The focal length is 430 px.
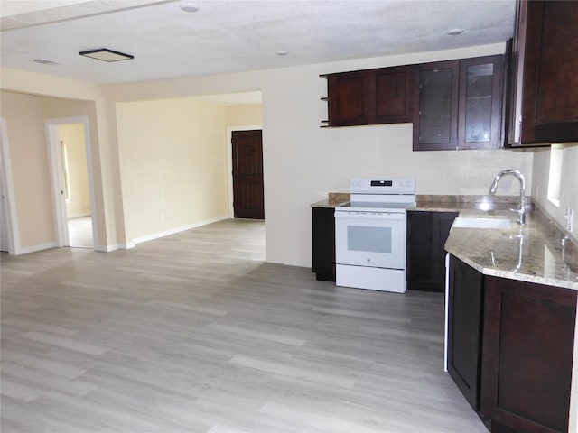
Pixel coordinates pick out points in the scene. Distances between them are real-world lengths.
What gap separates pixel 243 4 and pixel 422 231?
2.74 meters

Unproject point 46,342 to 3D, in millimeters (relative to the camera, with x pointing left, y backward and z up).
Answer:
(1984, -3480, -1031)

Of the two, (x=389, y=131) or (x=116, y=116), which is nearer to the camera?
(x=389, y=131)

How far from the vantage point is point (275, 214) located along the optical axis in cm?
572

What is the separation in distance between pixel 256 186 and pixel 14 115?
4.77 metres

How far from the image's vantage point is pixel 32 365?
3.09 metres

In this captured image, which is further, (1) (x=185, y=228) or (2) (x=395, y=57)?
(1) (x=185, y=228)

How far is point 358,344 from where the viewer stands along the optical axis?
3.28 m

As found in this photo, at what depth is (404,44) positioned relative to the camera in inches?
167

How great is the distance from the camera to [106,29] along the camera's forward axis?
11.8 feet

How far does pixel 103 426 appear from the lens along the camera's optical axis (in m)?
2.35

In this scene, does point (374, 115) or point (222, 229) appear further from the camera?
point (222, 229)

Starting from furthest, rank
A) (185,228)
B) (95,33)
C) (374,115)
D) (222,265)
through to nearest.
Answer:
(185,228), (222,265), (374,115), (95,33)

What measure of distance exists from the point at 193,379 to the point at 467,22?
3522 millimetres

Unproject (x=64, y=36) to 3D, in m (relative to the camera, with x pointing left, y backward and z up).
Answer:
(2.01, -3.81, 1.62)

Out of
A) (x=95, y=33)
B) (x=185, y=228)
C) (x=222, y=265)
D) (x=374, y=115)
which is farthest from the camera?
(x=185, y=228)

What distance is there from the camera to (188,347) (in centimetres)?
330

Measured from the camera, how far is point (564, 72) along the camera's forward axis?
1.60m

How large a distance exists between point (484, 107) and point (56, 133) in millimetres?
6439

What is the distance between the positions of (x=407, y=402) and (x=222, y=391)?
113 cm

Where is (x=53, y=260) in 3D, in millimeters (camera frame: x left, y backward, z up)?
(3485, -6301, -649)

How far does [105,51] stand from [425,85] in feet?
10.7

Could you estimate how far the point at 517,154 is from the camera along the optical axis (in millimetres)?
4441
